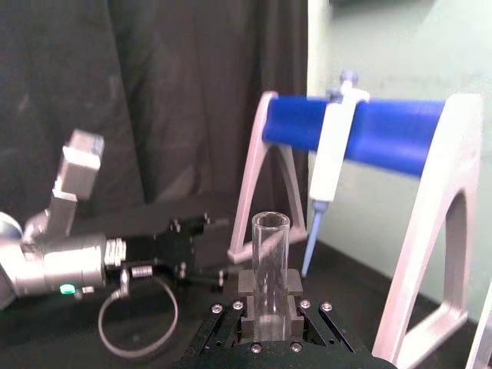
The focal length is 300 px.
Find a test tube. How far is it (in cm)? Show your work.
Position in the image: (270, 262)
Opposite edges: (254, 278), (287, 278)
Size in the image = 287 − 254 = 33 px
True size ≈ 1.5 cm
Distance from the camera = focal length × true size ÷ size in the image = 300 × 1.5 ÷ 33 = 13.6 cm
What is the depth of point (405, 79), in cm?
66.6
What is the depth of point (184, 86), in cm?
74.3
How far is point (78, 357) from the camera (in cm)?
34.9
